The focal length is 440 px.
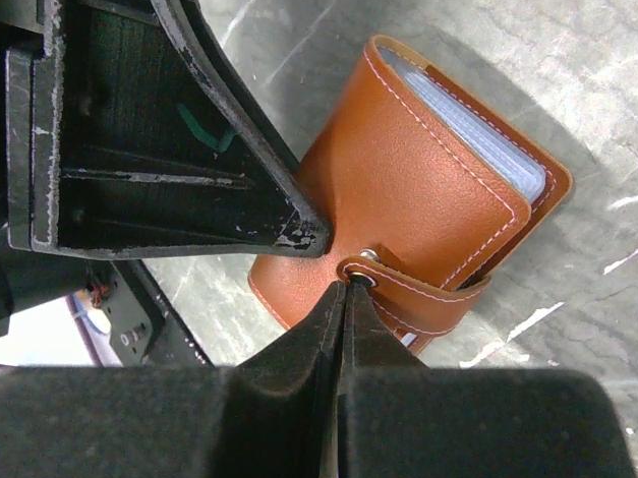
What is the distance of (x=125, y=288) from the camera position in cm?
33.8

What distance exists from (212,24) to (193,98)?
105mm

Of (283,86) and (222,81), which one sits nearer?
(222,81)

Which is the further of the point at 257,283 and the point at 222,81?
the point at 257,283

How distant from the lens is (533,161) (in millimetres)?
118

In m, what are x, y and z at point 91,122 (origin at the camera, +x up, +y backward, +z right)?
(0.029, -0.116, -0.057)

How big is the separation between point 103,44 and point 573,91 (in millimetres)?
119

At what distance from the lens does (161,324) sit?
1.092 ft

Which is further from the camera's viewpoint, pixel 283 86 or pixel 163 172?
pixel 283 86

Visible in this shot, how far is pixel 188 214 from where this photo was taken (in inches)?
5.34

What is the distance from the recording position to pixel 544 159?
11.7cm

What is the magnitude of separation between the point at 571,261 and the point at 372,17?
0.102 m

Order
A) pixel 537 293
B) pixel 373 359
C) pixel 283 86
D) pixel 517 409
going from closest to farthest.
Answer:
pixel 517 409 < pixel 373 359 < pixel 537 293 < pixel 283 86

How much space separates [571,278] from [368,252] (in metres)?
0.062

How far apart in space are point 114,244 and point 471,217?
9.7 cm

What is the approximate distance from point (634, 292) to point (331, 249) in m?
0.093

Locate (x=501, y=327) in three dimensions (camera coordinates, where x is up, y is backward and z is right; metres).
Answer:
(-0.031, -0.147, 0.063)

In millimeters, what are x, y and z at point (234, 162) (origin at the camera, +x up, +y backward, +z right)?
(22, -131, -24)

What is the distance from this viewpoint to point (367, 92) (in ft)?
0.418

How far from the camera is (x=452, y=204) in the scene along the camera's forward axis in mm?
118

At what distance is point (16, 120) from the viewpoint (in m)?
0.103

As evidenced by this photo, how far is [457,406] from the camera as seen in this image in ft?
0.100

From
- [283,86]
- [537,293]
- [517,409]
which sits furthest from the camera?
[283,86]
